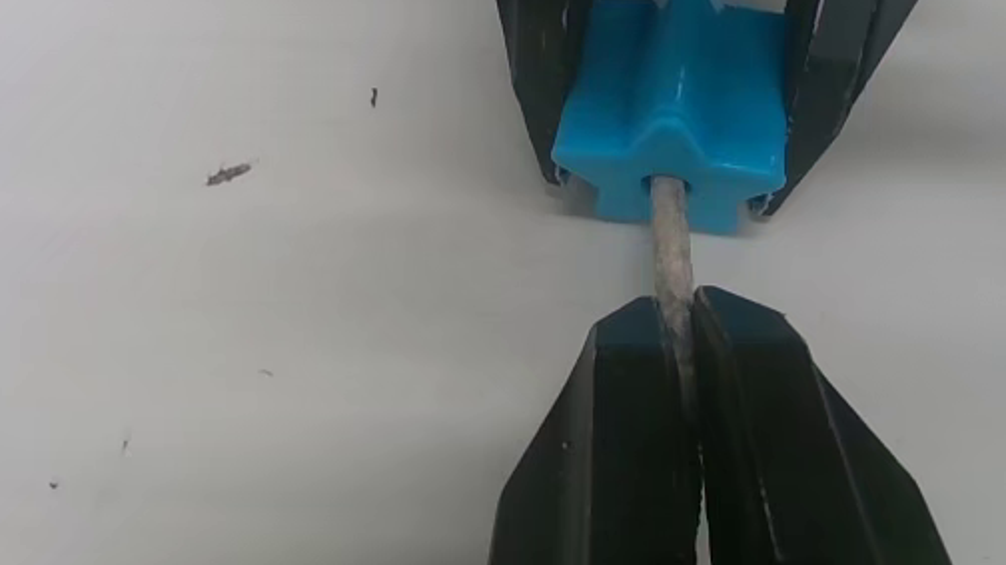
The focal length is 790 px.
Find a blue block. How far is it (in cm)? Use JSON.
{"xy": [673, 90], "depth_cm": 10.1}
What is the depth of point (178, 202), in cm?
12.0
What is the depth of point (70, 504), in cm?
10.1
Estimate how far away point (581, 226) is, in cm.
11.8
